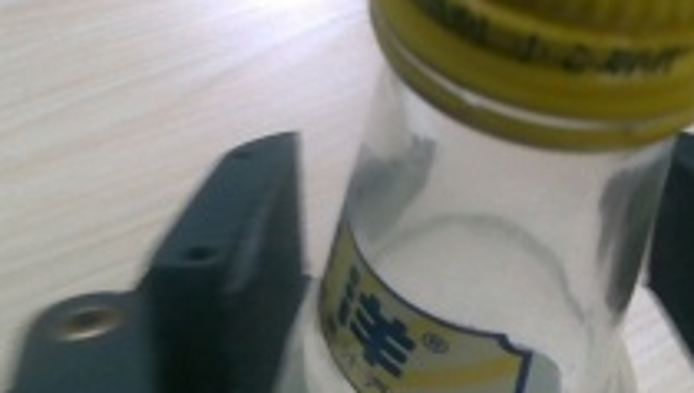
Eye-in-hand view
Input: Given the surface at (226, 140) and the surface at (560, 51), return the one farther from the camera.
Output: the surface at (226, 140)
Input: Estimate how far from the lens the surface at (170, 321) is. I need it in cm.
Output: 7.4 centimeters
Input: How far does the surface at (143, 1) lie from the point of view of this shot? I need it in cm.
Output: 36.0 centimeters
Input: Not the pixel distance, the real one: how far is the surface at (252, 137) from the surface at (226, 140)? I need it in cm.
Output: 1.1 centimeters
Input: From the surface at (183, 345), how far is the surface at (170, 321)? I need it in cm.
Output: 0.3 centimeters
Input: In this picture, how far from the camera is the surface at (183, 345)? I need it in cm.
Output: 7.5 centimeters
